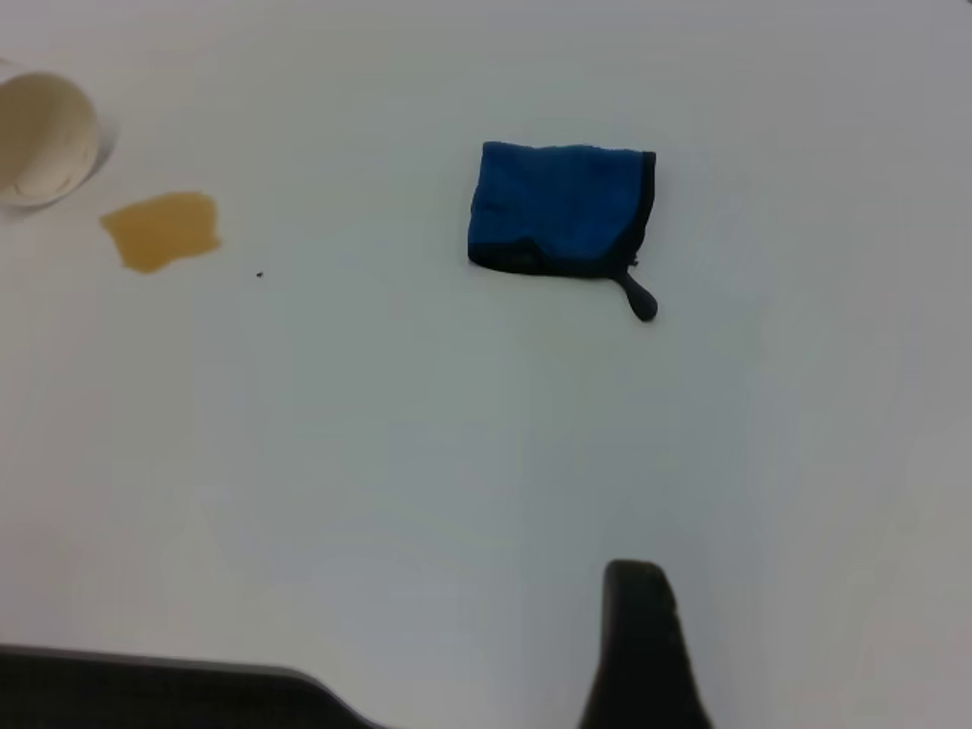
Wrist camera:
If the stain were in the middle of the frame, which direction, left or right, would the camera turn to put the rag there instead? -> Right
If I put my fingers on the left side of the rag, from the camera's view, are they between the rag and the stain? -> Yes
